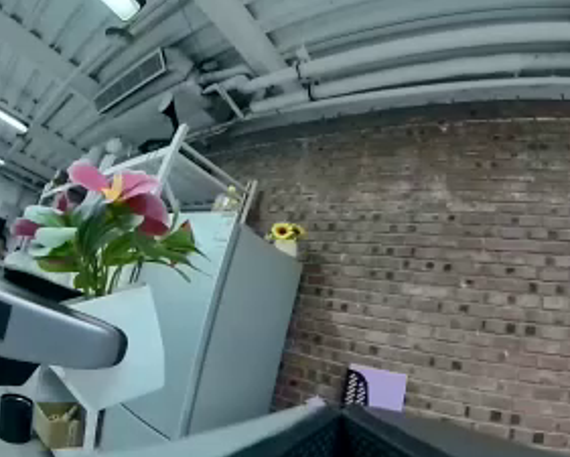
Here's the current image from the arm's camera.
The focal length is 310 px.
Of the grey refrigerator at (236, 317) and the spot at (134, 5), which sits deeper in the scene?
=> spot at (134, 5)
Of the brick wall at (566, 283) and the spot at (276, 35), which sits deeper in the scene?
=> spot at (276, 35)
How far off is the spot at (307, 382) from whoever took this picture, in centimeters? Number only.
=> 138.6
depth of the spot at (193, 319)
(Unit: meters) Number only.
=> 1.108
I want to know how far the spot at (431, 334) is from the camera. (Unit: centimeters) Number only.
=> 118.3
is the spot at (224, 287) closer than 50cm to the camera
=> no
